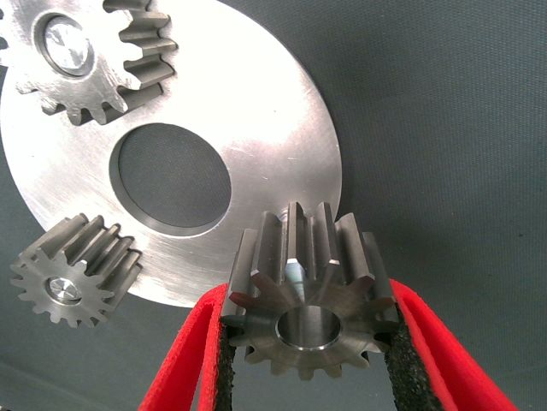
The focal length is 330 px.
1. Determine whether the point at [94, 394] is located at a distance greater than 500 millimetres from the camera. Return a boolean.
False
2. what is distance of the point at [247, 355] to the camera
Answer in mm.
Roughly 86 millimetres.
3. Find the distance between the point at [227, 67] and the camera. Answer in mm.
Roughly 113 millimetres.
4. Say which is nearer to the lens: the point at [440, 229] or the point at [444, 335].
The point at [444, 335].
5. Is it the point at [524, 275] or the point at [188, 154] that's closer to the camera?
The point at [188, 154].
